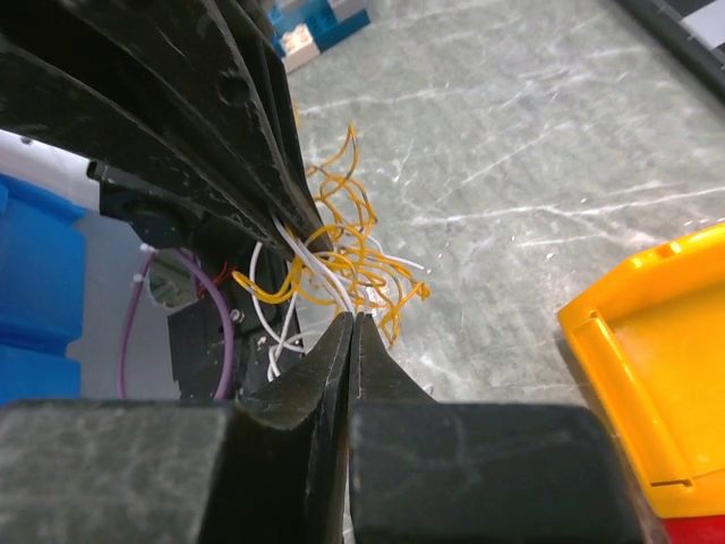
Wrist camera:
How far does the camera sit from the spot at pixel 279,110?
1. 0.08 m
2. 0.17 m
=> 2.
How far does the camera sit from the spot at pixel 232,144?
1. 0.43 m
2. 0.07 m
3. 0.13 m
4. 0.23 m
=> 3.
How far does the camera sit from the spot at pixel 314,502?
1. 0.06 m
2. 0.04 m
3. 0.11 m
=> 1.
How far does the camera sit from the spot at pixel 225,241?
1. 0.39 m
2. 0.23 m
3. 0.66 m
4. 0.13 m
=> 1.
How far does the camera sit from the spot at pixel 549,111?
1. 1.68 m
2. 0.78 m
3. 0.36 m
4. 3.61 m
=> 3.
